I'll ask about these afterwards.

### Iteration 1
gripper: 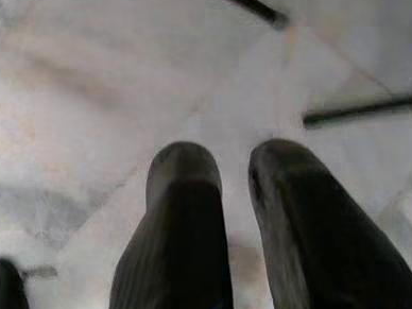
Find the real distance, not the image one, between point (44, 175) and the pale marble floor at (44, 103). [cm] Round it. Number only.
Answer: 12

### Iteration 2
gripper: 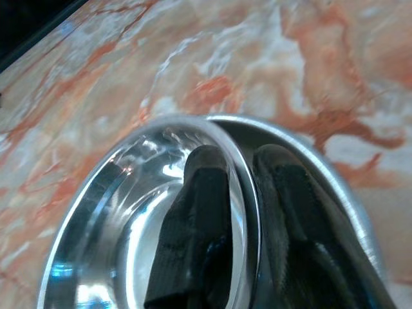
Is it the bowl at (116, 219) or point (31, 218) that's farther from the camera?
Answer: point (31, 218)
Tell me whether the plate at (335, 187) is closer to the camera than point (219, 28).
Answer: yes
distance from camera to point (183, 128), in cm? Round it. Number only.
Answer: 14
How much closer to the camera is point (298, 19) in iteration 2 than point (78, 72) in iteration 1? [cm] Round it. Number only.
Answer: 43
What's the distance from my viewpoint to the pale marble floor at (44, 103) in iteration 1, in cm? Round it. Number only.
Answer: 67
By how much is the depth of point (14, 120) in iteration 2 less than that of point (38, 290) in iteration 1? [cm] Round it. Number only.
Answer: 19
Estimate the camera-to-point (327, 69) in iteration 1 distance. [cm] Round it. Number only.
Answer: 69
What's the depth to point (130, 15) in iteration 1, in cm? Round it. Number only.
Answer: 68
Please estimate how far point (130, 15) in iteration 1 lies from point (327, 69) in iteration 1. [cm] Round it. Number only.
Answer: 33
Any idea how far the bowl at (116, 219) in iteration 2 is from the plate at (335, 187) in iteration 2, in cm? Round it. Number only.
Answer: 14
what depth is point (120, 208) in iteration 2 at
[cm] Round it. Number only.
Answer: 18
